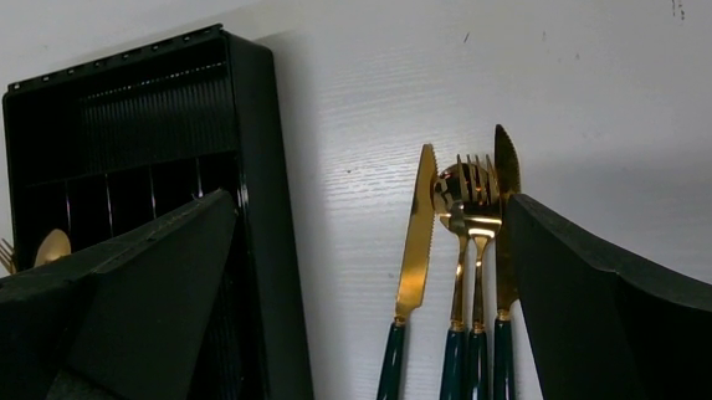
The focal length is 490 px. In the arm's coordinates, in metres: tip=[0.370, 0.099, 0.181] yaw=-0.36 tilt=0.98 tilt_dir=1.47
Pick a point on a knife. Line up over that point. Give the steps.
Knife: at (420, 224)
Where the gripper would land: (469, 187)
Error right in the picture: about -0.035 m
Error up in the picture: about -0.024 m
Picture right, in the arm's axes = (cos(yaw), sin(yaw)) = (cos(-0.36), sin(-0.36)) = (0.936, -0.352)
Picture up, in the arm's axes = (-sin(yaw), cos(yaw)) = (0.352, 0.936)
Move = error right * picture right + error up * picture up = -0.035 * (0.936, -0.352) + (-0.024) * (0.352, 0.936) = (-0.041, -0.010) m
Goal = tip + move = (0.370, 0.099) + (-0.041, -0.010) = (0.329, 0.089) m
Length of the move = sqrt((-0.041)^2 + (-0.010)^2) = 0.042 m
Lined up to begin with (within 0.02 m)? 0.042 >= 0.02, so no
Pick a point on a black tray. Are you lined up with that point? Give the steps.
Black tray: at (117, 138)
Where the gripper would land: (469, 187)
Error right in the picture: about -0.287 m
Error up in the picture: about 0.035 m
Picture right, in the arm's axes = (cos(yaw), sin(yaw)) = (cos(-0.36), sin(-0.36)) = (0.936, -0.352)
Picture up, in the arm's axes = (-sin(yaw), cos(yaw)) = (0.352, 0.936)
Move = error right * picture right + error up * picture up = -0.287 * (0.936, -0.352) + 0.035 * (0.352, 0.936) = (-0.256, 0.134) m
Goal = tip + move = (0.370, 0.099) + (-0.256, 0.134) = (0.114, 0.233) m
Length of the move = sqrt((-0.256)^2 + 0.134^2) = 0.289 m
Lined up (within 0.02 m)? 0.289 >= 0.02, so no
